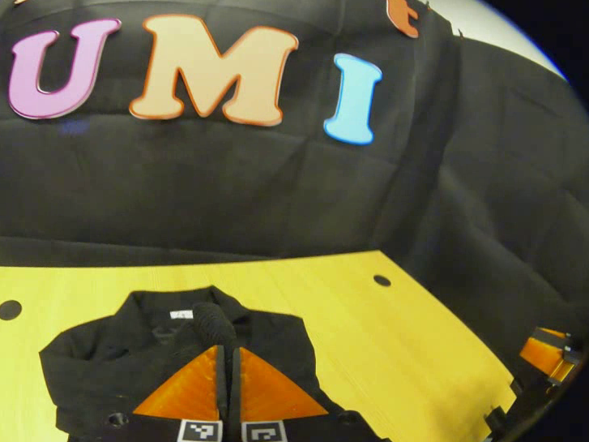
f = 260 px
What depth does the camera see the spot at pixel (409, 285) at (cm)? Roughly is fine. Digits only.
62
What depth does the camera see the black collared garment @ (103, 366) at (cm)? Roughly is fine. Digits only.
20
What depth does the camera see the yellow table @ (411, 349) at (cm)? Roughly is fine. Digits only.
39
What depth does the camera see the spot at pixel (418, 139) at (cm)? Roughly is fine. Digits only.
65
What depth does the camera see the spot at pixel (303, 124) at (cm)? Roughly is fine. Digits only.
58
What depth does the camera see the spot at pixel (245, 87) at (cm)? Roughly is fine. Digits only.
49
